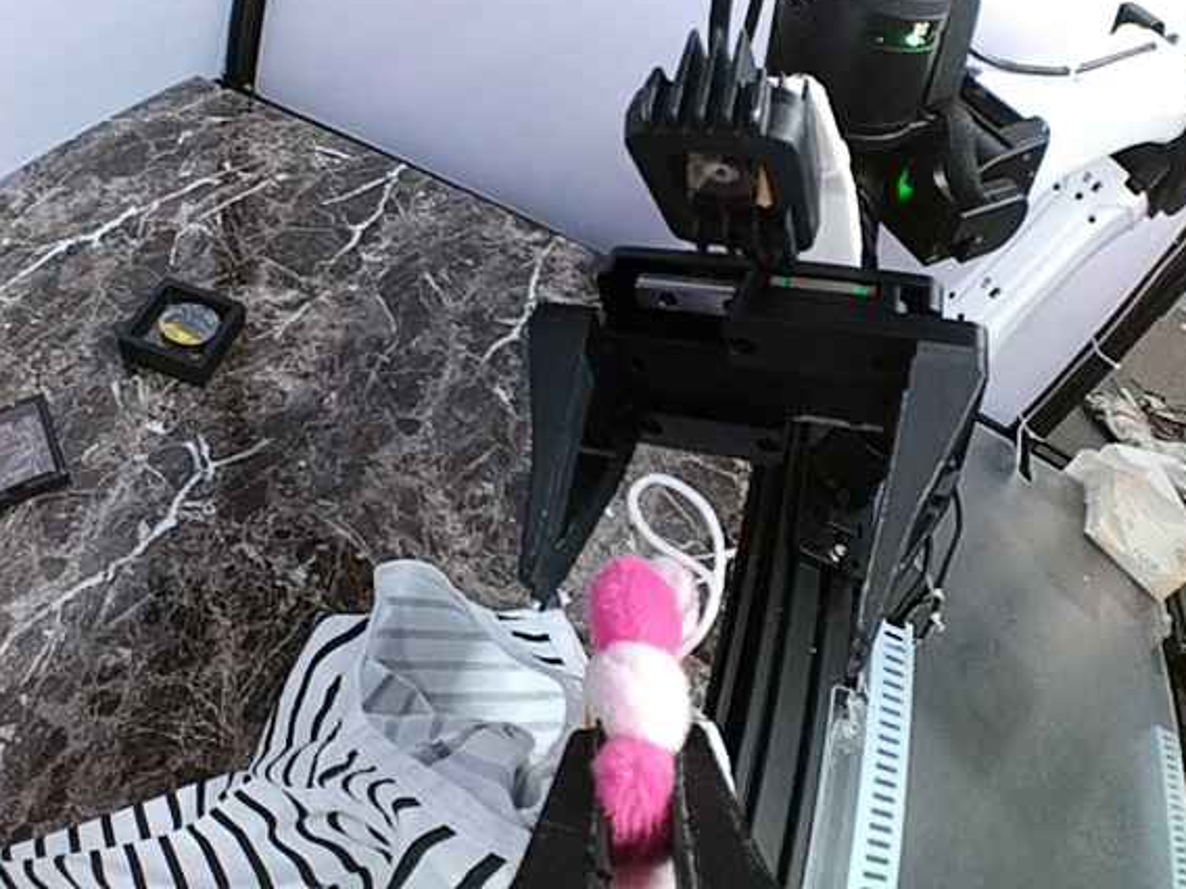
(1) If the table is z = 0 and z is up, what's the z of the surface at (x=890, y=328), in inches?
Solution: 11.4
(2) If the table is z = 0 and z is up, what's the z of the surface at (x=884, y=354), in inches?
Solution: 11.1
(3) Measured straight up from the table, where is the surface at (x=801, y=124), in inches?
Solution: 13.1
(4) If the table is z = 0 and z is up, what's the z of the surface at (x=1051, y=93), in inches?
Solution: 13.9
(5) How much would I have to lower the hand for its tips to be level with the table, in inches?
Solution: 10.8
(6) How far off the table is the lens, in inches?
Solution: 14.6
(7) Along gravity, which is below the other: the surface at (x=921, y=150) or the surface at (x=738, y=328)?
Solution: surface at (x=738, y=328)
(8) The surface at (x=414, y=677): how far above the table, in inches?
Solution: 0.7
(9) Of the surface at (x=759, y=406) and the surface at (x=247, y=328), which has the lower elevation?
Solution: surface at (x=247, y=328)
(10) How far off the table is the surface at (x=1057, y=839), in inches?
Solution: 0.0
